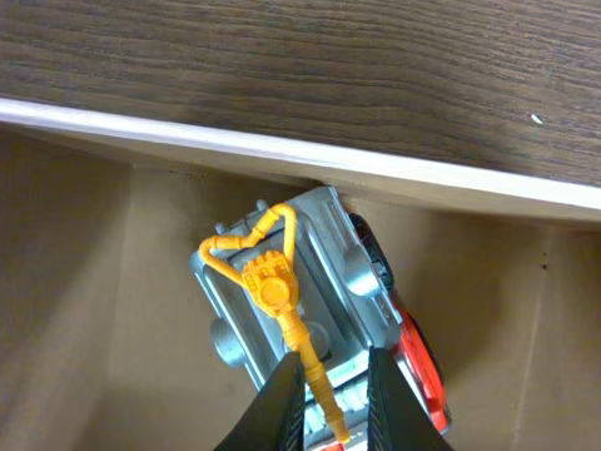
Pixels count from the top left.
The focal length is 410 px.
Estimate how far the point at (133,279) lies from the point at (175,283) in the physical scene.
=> 1.9 centimetres
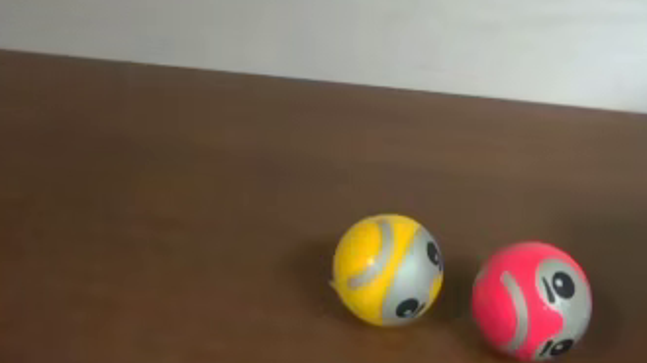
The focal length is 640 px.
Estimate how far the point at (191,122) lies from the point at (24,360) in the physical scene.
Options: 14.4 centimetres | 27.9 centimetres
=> 27.9 centimetres
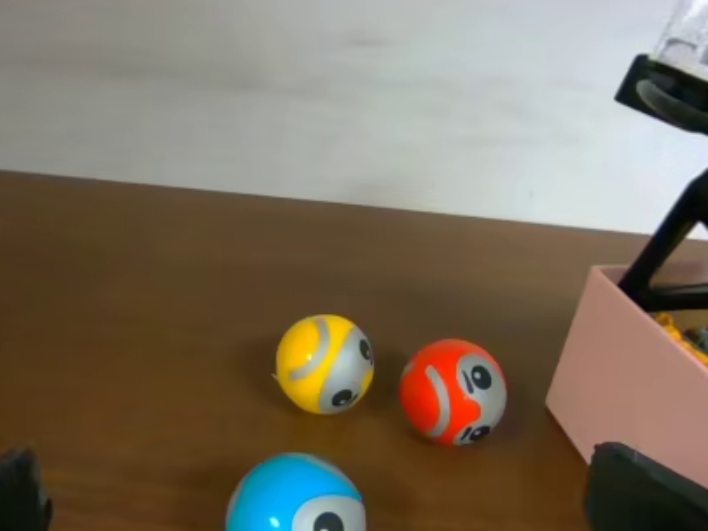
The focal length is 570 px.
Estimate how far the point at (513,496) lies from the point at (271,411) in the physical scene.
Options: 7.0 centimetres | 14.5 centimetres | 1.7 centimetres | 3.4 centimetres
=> 14.5 centimetres
